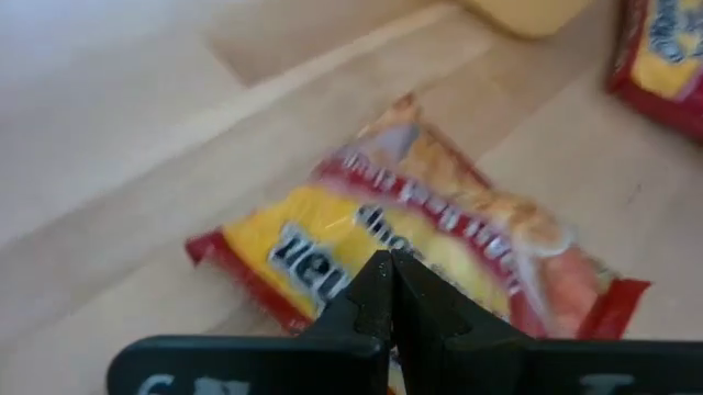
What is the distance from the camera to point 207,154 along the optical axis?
145 mm

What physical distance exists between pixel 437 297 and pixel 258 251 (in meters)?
0.059

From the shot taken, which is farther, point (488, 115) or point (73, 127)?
point (488, 115)

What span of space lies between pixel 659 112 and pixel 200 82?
0.903ft

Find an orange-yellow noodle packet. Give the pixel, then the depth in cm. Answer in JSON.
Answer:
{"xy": [439, 241], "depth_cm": 11.8}

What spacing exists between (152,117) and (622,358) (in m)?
0.162

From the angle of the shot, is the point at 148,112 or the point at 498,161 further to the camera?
the point at 498,161

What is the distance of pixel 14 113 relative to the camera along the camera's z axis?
13.0 centimetres

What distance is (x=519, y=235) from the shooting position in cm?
12.9

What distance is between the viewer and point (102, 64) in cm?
14.7

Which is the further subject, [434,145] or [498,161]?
[498,161]

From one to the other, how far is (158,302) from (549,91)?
0.241 m

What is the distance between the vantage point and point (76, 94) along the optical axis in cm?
13.9

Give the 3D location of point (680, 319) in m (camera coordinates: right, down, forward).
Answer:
(0.169, 0.062, 0.182)

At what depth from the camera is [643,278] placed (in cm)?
18.6

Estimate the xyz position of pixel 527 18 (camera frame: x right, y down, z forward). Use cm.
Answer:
(10.9, -11.5, 22.2)

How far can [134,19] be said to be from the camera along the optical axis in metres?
0.160

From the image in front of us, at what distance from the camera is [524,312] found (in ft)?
0.389
